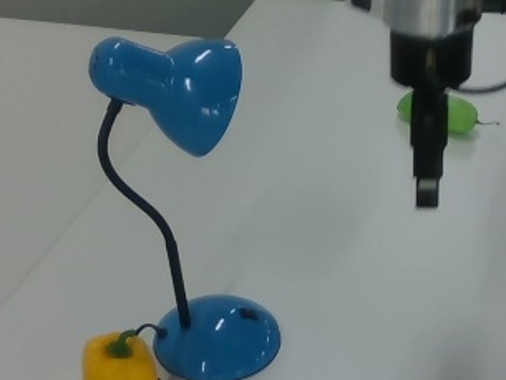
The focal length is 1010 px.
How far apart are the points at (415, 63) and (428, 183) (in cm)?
11.3
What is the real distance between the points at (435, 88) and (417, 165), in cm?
7.0
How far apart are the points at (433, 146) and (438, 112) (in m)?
0.036
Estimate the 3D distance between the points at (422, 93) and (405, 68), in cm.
2.7
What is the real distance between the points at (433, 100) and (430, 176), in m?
0.069
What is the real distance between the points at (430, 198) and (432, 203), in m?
0.006
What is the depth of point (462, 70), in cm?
90.6
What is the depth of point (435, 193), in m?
0.955
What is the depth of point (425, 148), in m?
0.905
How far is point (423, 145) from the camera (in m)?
0.905
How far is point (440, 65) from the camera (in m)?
0.895
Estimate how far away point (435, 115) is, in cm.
91.5
